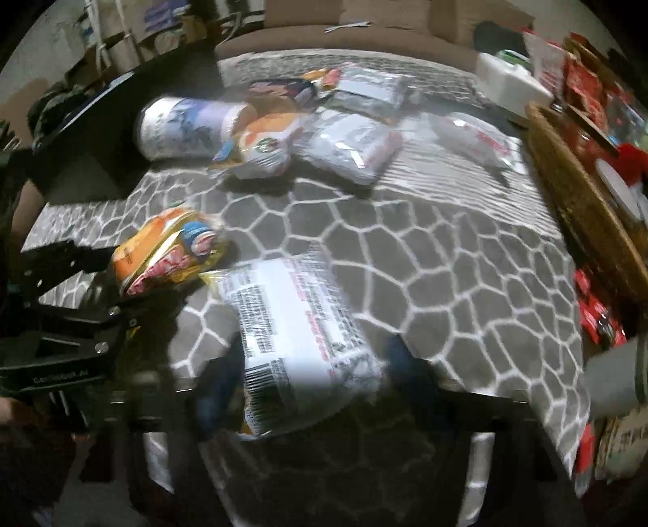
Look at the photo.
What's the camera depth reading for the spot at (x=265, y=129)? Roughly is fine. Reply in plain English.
17 cm from the camera.

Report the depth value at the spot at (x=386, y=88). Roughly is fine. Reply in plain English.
I'd say 21 cm.

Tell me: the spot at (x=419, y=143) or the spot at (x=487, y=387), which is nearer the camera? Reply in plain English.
The spot at (x=487, y=387) is in front.

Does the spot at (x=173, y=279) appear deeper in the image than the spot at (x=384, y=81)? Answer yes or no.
No

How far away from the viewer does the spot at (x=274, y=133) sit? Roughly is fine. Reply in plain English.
Approximately 17 cm.

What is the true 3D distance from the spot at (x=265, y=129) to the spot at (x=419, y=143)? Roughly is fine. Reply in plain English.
roughly 16 cm

